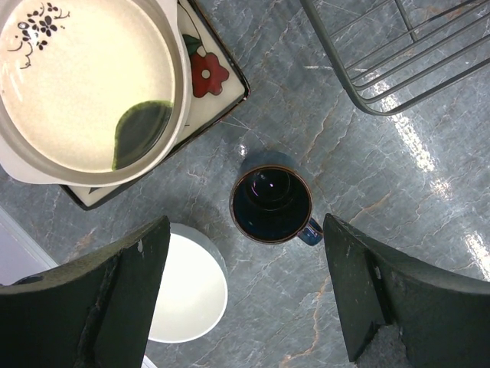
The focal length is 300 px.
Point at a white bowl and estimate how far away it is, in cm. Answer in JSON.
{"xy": [193, 295], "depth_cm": 29.8}
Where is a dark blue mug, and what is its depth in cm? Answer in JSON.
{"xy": [271, 202], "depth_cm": 30.2}
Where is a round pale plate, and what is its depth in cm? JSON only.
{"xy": [87, 77], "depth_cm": 26.0}
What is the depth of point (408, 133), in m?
0.284
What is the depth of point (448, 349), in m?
0.060
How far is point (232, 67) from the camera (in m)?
0.260
